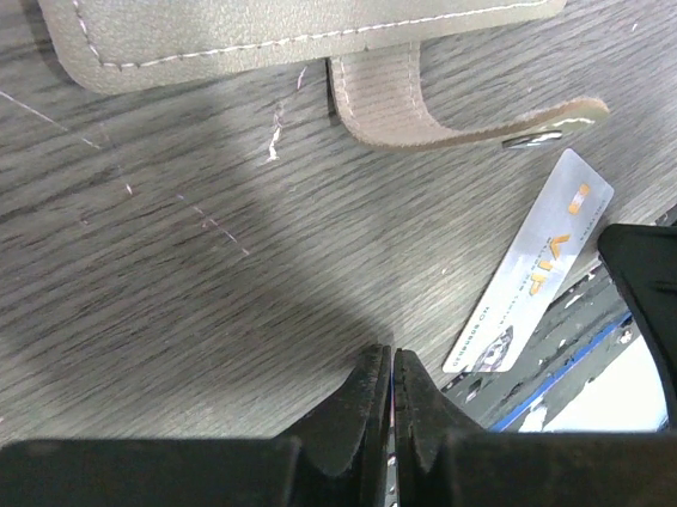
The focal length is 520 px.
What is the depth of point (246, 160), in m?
0.091
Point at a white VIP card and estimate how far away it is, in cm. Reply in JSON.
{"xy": [574, 196], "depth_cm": 18.2}
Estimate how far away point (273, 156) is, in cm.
9.4
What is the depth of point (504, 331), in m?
0.199
